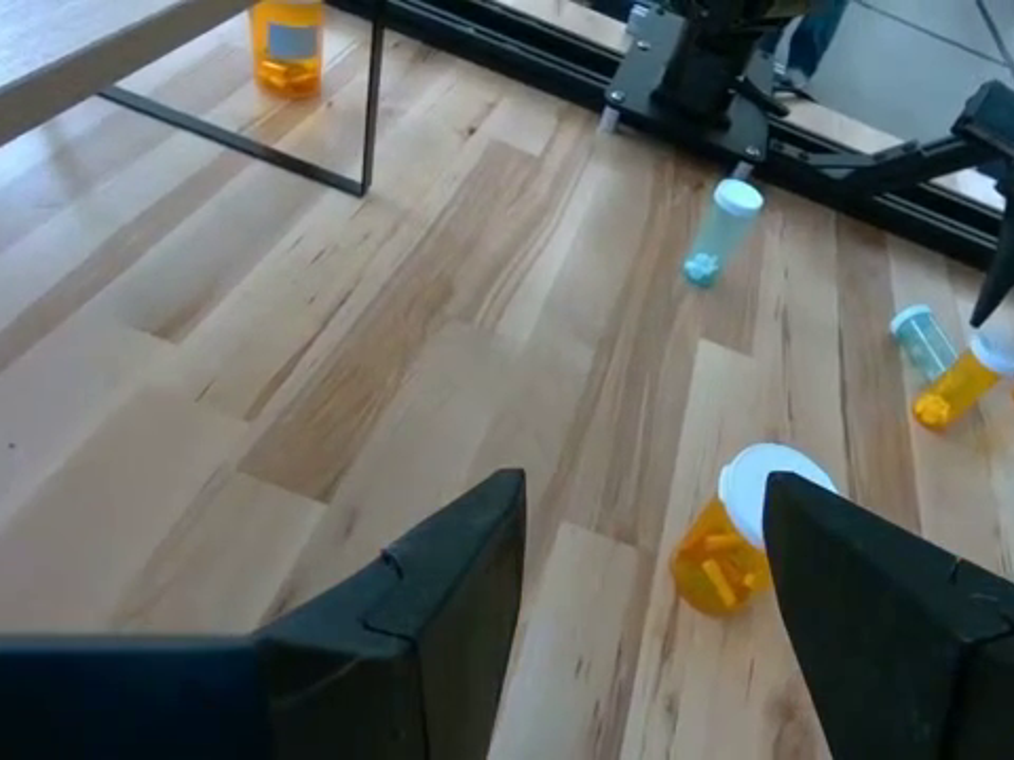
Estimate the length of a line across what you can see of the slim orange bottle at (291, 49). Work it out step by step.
Physical span ≈ 3.8 cm
Endpoints: (254, 49), (322, 49)
Span in pixels = 322 - 254 = 68 px
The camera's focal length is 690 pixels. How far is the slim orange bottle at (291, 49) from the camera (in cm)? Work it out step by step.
Depth = focal length × physical span / span in pixels = 690 × 3.8 / 68 = 38.6 cm
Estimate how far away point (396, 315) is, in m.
0.336
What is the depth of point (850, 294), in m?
0.464
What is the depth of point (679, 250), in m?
0.439
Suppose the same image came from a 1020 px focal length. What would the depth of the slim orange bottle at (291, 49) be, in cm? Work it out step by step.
Depth = focal length × physical span / span in pixels = 1020 × 3.8 / 68 = 57.0 cm
